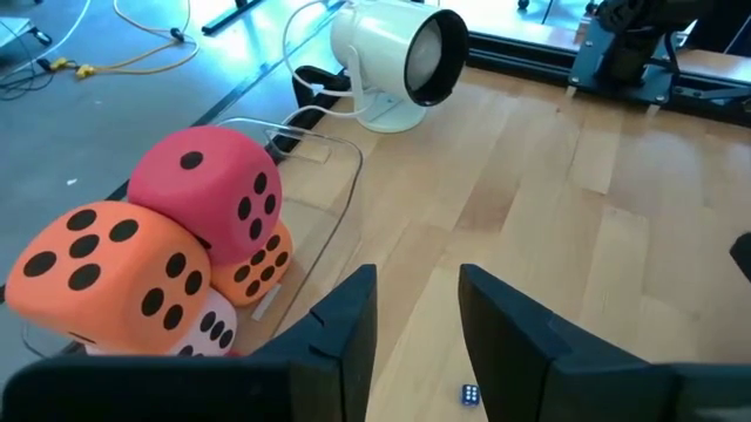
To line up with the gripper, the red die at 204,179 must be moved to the right in this image.
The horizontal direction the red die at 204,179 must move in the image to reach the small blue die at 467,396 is right.
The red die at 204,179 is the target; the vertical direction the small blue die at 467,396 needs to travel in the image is up.
